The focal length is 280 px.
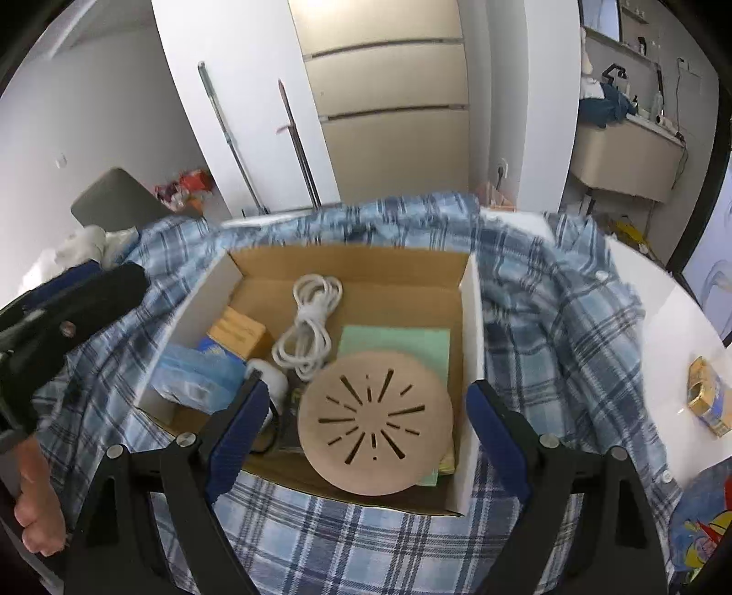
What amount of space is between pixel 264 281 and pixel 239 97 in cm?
147.9

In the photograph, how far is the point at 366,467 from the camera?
0.391 feet

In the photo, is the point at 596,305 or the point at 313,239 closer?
the point at 596,305

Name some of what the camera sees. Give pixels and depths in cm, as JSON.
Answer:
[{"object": "cardboard box", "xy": [471, 320], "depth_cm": 18.0}, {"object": "green cloth", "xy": [403, 341], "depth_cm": 17.4}, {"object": "plaid shirt", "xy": [558, 320], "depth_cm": 17.0}]

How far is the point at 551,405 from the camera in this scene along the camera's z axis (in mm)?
150

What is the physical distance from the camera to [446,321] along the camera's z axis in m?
0.216

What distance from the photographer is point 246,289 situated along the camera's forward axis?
0.907ft

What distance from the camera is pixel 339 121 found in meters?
0.821

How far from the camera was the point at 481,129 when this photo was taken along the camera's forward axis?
1.174 metres

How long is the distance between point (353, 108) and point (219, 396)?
953 mm

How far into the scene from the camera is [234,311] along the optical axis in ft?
0.759

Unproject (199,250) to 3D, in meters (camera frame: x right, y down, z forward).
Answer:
(-0.236, -0.078, 0.346)

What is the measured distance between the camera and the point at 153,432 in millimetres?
187

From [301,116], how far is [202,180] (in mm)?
1721

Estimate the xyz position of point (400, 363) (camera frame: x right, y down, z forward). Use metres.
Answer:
(0.019, 0.031, 0.148)

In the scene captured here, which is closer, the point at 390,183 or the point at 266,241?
the point at 266,241

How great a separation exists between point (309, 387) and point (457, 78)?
38.41 inches

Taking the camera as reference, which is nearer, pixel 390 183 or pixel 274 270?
pixel 274 270
